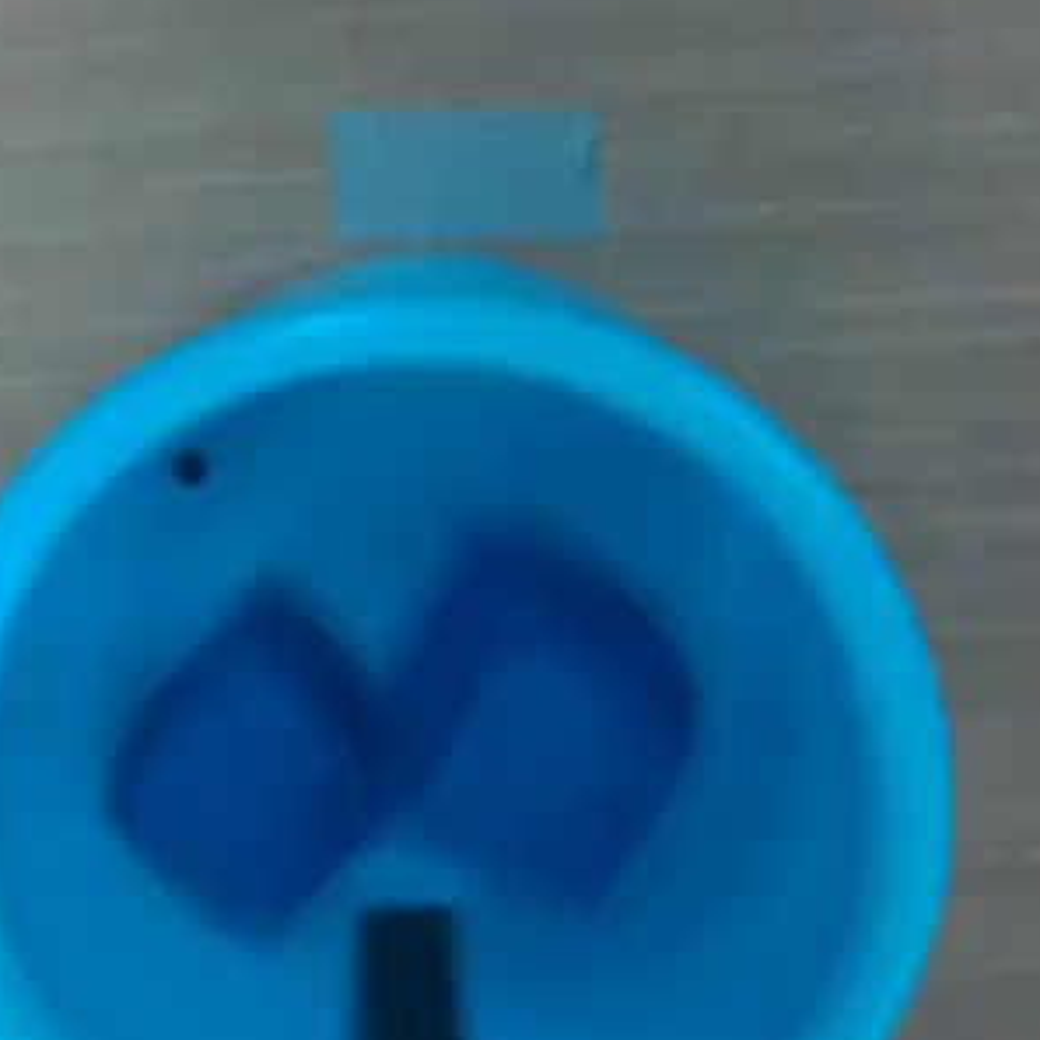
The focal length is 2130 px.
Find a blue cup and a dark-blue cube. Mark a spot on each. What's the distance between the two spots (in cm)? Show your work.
Blue cup: pixel (393, 404), depth ≈ 26.7 cm
Dark-blue cube: pixel (246, 789), depth ≈ 25.0 cm
Offset in the image plane ≈ 4.7 cm
Depth offset = 26.7 − 25.0 = 1.7 cm
Straight-line distance = √(offset in the image plane² + depth offset²) = √(4.7² + 1.7²) = 5.0 cm
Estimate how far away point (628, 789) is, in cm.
25.8
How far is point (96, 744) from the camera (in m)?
0.248
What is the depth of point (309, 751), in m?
0.248
